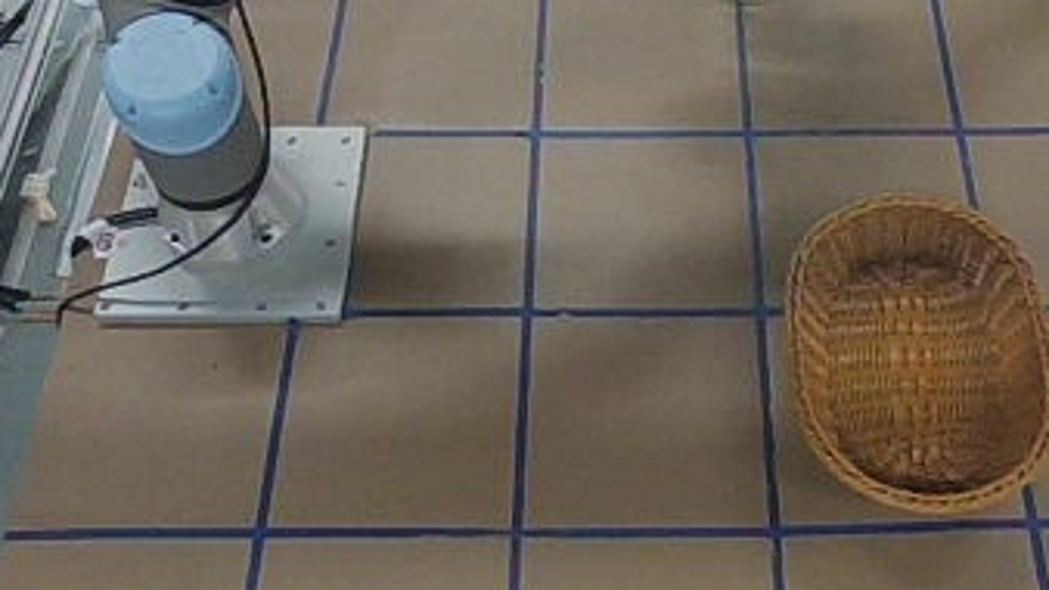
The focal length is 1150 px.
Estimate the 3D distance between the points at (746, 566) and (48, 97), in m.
1.917
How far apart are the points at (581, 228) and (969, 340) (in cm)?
41.9
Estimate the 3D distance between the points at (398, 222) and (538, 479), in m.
0.345
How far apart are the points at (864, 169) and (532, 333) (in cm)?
41.7
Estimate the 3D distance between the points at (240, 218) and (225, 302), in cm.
9.3
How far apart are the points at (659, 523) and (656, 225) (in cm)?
34.1
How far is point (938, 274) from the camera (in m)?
1.182
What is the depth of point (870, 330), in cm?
114.7
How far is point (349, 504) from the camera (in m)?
1.079
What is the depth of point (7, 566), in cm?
104.6
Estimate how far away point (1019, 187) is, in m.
1.257
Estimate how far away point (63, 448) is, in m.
1.109
